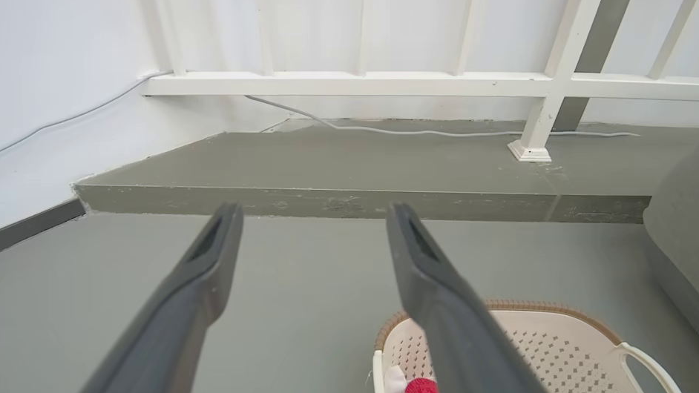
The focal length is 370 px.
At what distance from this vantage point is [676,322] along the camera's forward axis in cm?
63.0

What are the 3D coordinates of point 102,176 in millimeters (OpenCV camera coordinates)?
(-550, -44, 745)

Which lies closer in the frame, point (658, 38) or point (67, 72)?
point (67, 72)

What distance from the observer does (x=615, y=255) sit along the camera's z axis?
74.9 centimetres

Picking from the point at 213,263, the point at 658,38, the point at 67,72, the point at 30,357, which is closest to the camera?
the point at 213,263

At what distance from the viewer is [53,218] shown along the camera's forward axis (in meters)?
0.713

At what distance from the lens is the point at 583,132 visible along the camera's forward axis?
1.005m

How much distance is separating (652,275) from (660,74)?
402mm

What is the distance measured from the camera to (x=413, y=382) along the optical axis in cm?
43.1

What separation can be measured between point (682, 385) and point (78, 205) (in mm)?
1117

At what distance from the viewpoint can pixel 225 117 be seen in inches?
36.13

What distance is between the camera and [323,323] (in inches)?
23.30

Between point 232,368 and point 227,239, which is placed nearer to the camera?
point 227,239

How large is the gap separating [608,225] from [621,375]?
471mm

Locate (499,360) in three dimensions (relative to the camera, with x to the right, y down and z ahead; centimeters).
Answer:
(2.5, 2.8, 6.5)

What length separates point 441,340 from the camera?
77 millimetres

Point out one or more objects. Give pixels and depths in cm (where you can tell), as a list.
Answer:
- basket (568,353): 48.6 cm
- thin cable (421,132)

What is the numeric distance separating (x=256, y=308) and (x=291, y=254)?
133mm
